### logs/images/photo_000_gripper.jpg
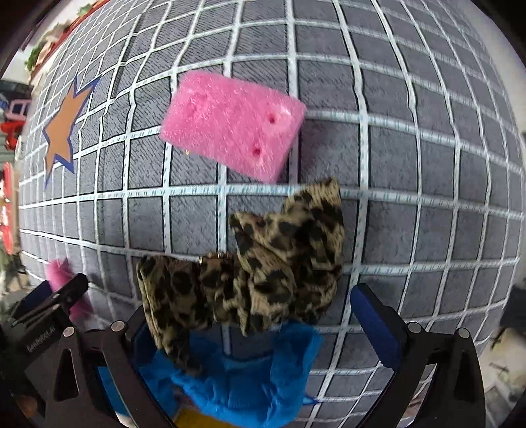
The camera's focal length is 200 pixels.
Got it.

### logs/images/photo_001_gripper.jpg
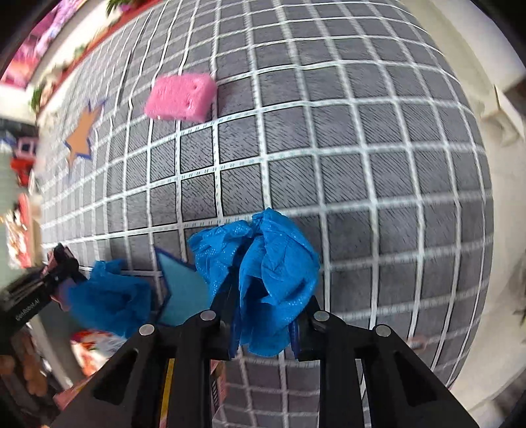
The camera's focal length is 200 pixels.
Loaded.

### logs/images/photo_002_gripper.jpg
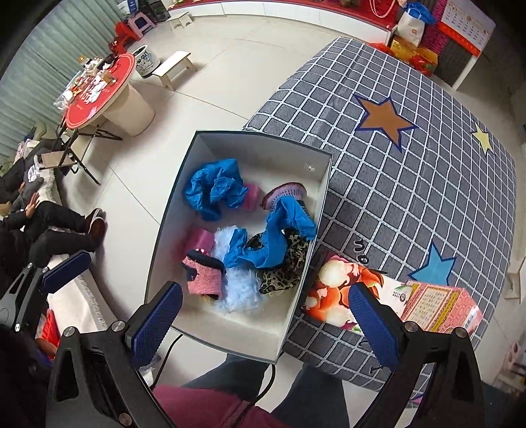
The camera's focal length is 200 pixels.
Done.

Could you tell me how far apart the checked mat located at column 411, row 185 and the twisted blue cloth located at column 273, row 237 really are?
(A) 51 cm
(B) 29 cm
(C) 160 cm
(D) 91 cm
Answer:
(B) 29 cm
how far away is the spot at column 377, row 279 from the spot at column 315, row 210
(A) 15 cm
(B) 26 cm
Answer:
(A) 15 cm
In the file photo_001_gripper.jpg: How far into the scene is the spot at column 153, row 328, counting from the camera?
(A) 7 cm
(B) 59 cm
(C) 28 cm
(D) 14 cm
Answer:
(A) 7 cm
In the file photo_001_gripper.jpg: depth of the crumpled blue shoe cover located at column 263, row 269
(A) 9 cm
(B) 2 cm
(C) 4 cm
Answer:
(A) 9 cm
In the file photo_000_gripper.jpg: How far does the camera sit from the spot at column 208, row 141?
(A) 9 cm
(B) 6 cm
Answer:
(A) 9 cm
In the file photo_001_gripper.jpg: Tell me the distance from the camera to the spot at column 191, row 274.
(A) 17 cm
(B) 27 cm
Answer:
(A) 17 cm
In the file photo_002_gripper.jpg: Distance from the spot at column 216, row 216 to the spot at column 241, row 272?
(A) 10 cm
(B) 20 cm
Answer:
(A) 10 cm
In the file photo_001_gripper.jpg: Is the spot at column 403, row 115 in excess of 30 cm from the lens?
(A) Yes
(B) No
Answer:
(B) No
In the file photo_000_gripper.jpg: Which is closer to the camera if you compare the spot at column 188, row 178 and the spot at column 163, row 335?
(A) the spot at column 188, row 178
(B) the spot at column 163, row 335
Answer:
(B) the spot at column 163, row 335
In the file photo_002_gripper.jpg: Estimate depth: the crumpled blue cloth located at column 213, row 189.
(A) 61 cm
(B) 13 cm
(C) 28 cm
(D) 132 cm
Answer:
(C) 28 cm
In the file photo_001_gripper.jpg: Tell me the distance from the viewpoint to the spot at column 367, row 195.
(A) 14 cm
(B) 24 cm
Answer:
(A) 14 cm
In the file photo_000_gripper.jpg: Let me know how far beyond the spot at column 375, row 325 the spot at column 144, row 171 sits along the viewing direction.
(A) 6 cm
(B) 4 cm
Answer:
(B) 4 cm
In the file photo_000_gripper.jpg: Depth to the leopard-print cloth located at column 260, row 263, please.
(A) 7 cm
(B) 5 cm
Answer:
(A) 7 cm
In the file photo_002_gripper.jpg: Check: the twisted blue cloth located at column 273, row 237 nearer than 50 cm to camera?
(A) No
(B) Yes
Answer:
(B) Yes
